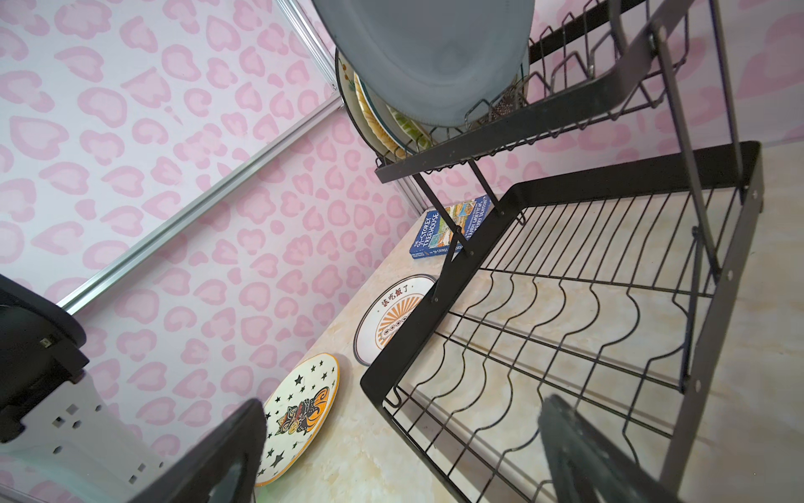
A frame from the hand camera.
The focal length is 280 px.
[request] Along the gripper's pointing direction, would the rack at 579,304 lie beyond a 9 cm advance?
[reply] Yes.
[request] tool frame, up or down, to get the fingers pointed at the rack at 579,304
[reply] Down.
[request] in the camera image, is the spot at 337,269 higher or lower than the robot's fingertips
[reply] Higher.
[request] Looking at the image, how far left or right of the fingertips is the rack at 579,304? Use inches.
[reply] 8.6 in right.
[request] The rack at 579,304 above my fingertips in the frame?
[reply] Yes.
